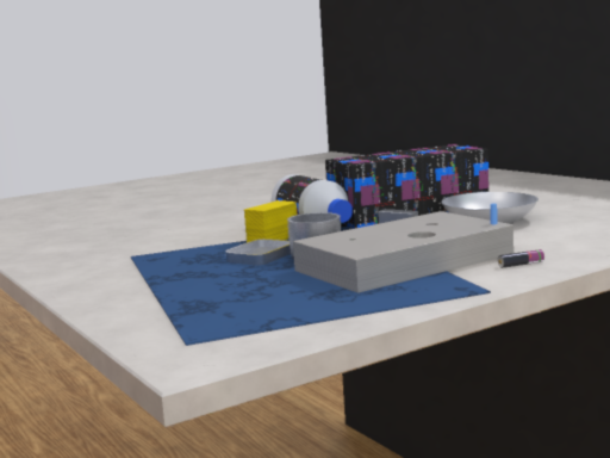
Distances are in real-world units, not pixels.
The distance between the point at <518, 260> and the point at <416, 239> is 113 mm.
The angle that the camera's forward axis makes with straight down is 78°.
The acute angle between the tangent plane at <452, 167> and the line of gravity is 0°.
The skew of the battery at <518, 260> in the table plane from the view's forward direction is 75°.
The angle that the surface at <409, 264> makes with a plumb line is 0°.
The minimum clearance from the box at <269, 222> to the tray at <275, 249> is 10 mm.
